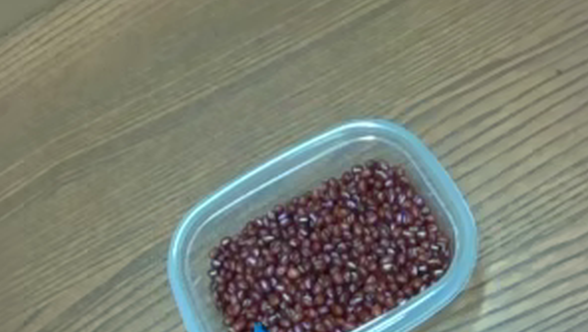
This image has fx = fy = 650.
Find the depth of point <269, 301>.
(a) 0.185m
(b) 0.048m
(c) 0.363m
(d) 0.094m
(c) 0.363m
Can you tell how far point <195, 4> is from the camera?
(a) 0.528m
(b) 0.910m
(a) 0.528m
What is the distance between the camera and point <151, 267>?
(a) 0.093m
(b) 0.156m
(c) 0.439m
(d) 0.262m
(c) 0.439m
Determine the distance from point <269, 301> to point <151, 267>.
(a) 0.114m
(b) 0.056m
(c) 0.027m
(a) 0.114m
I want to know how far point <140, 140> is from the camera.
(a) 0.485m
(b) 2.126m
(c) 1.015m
(a) 0.485m
